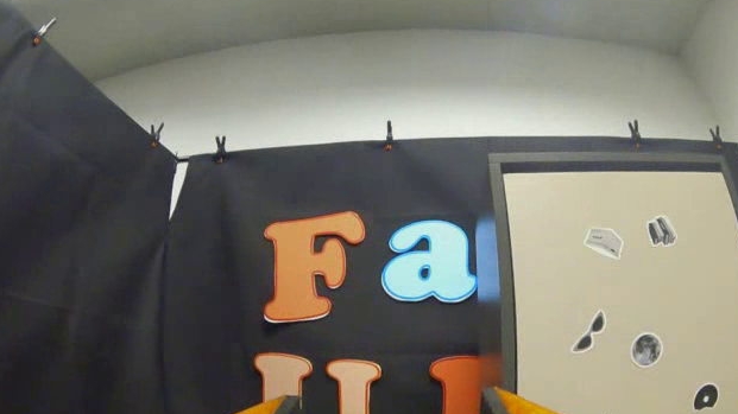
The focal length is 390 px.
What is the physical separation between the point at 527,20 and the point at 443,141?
6.401 feet

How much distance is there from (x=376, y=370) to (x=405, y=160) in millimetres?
623

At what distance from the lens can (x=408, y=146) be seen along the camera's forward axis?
1.065 metres

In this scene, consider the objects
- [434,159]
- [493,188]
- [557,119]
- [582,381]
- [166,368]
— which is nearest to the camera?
[582,381]

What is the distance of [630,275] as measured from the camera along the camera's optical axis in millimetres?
360

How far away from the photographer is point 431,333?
29.87 inches

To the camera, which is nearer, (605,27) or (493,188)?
(493,188)

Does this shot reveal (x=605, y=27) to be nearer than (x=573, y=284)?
No

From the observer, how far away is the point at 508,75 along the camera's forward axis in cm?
211.8

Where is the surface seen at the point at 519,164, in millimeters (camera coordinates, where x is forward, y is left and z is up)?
(480, -202, 67)

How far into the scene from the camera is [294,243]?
0.936 meters

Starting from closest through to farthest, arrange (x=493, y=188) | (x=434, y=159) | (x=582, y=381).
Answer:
1. (x=582, y=381)
2. (x=493, y=188)
3. (x=434, y=159)

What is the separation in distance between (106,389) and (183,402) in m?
0.206

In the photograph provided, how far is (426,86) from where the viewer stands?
2.134 metres

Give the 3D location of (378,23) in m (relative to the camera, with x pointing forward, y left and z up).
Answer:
(2.335, -0.048, 1.446)

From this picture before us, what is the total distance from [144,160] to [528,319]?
107.6 cm

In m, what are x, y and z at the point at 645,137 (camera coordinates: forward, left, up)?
(0.897, -0.824, 0.250)

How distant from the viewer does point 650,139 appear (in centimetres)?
87.4

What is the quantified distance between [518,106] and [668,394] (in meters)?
2.024

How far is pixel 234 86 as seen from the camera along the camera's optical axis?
2.219 m

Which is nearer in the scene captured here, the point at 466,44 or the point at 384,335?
the point at 384,335

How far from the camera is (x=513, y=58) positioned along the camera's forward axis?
2.175 m

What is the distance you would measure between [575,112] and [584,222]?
1888mm
